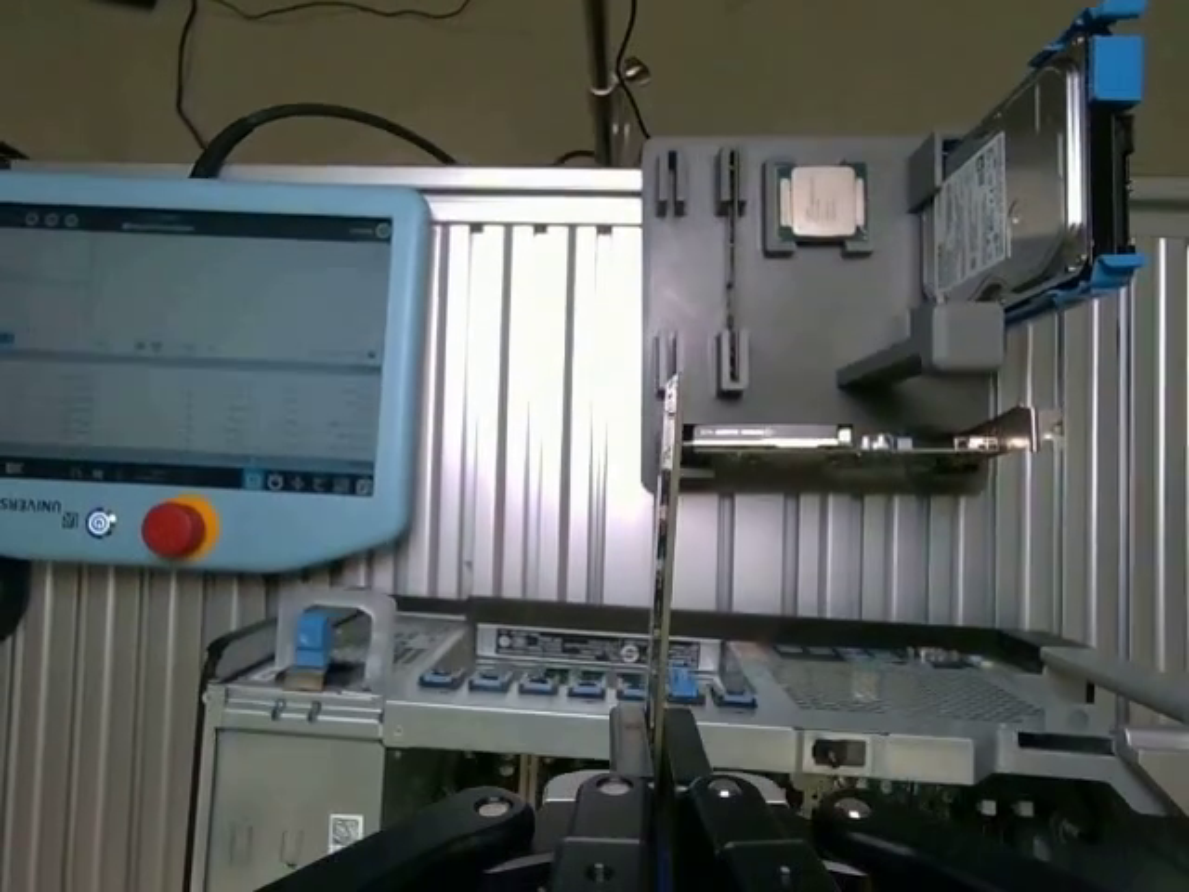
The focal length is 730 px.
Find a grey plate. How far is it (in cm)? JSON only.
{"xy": [820, 314], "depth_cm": 44.1}
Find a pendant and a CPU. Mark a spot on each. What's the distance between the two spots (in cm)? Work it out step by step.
Pendant: pixel (205, 374), depth ≈ 42.5 cm
CPU: pixel (820, 201), depth ≈ 42.9 cm
Gap in the image plane ≈ 37.5 cm
Depth gap = 42.9 − 42.5 = 0.4 cm
Total distance = √(gap in the image plane² + depth gap²) = √(37.5² + 0.4²) = 37.5 cm
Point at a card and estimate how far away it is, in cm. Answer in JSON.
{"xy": [835, 439], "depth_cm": 35.9}
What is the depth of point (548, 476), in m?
0.45
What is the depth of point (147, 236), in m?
0.43
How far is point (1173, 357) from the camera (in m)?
0.44
